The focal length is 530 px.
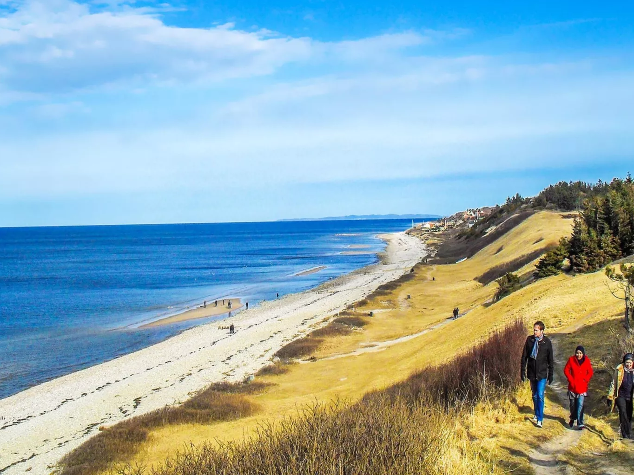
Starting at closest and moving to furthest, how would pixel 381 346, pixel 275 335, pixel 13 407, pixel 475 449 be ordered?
pixel 475 449 < pixel 13 407 < pixel 381 346 < pixel 275 335

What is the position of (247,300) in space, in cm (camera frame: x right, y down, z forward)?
(-742, 678, 5725)

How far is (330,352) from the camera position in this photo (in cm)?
2792

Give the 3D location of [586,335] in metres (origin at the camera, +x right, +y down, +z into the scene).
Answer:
(8.49, 3.08, 16.73)

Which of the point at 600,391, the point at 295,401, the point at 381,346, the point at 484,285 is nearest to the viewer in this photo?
the point at 600,391

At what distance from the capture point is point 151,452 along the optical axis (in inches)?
577

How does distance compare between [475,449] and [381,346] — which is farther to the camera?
[381,346]

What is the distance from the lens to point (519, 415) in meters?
10.9

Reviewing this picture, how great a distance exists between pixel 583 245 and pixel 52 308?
159 feet

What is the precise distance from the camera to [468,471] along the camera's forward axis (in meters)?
7.16

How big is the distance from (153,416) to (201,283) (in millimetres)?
56692

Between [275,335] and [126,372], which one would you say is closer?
[126,372]

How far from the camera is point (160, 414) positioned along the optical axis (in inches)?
711

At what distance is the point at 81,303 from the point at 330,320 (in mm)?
31838

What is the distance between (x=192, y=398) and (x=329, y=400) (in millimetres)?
6234

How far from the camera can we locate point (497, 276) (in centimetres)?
4701

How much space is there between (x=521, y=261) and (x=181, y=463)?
148 ft

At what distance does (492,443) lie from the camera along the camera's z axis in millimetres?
9249

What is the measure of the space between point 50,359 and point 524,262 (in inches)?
1459

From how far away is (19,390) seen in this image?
27.0 metres

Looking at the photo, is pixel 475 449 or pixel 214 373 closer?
pixel 475 449

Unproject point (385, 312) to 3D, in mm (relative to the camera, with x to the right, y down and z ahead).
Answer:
(5015, 5519, 39261)

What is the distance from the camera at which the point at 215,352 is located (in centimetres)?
3176
